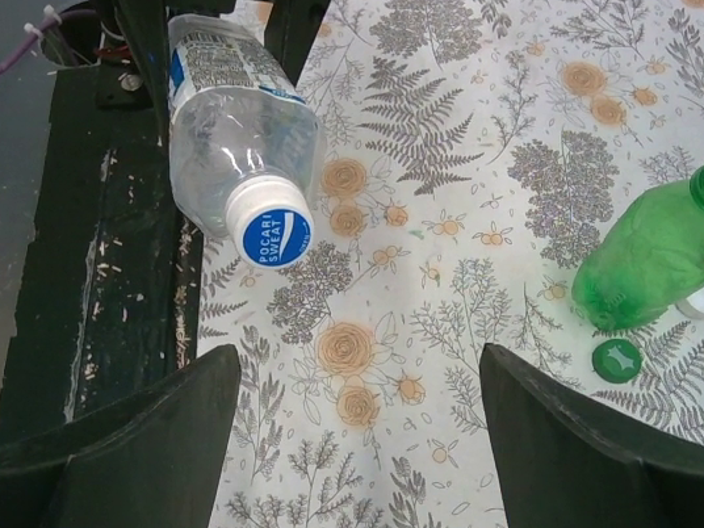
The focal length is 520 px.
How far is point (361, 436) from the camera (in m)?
0.349
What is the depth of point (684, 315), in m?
0.376
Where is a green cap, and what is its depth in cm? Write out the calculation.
Position in the image: (616, 360)
Edge pixels: (593, 361), (641, 361)
Span in pixels = 641 - 593 = 48 px
Physical span ≈ 3.1 cm
Distance = focal length × physical span / span in pixels = 520 × 3.1 / 48 = 33.6 cm
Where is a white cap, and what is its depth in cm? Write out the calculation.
Position in the image: (268, 220)
Edge pixels: (249, 178), (290, 264)
Span in pixels = √((290 - 249)² + (264 - 178)²) = 95 px
Physical span ≈ 3.4 cm
Distance = focal length × physical span / span in pixels = 520 × 3.4 / 95 = 18.6 cm
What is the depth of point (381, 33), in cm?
49.2
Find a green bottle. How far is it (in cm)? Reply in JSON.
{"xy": [671, 244], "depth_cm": 26.9}
